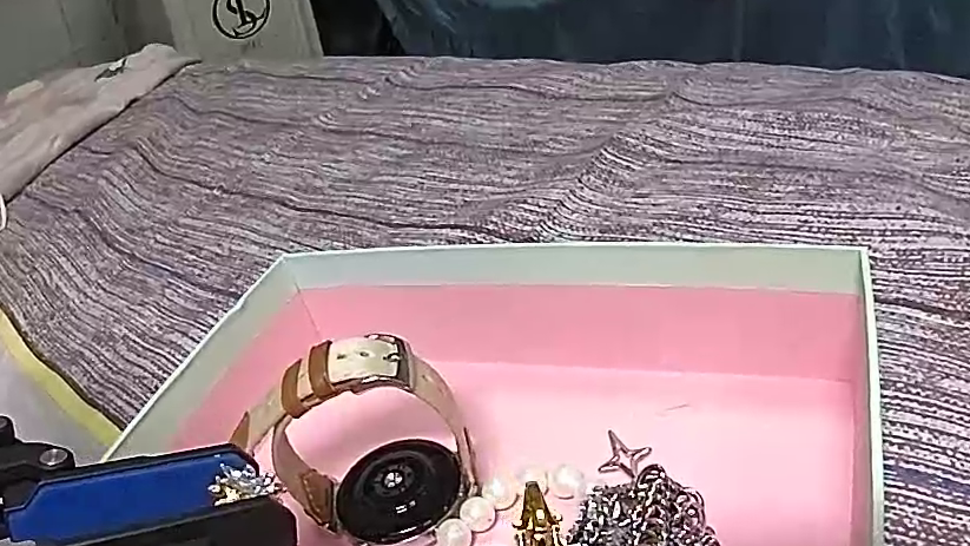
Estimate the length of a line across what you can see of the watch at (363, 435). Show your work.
Actual size ≈ 6.0 cm
Edge pixels: (290, 364), (448, 517)
Size in pixels = √((448 - 290)² + (517 - 364)²) = 220 px
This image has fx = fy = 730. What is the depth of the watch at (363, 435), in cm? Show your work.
Depth = focal length · actual size / size in pixels = 730 · 6.0 / 220 = 19.9 cm
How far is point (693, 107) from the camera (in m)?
0.388
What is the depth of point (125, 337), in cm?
31.0
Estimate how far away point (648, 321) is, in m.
0.219
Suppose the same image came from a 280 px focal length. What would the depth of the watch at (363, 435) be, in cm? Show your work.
Depth = focal length · actual size / size in pixels = 280 · 6.0 / 220 = 7.6 cm
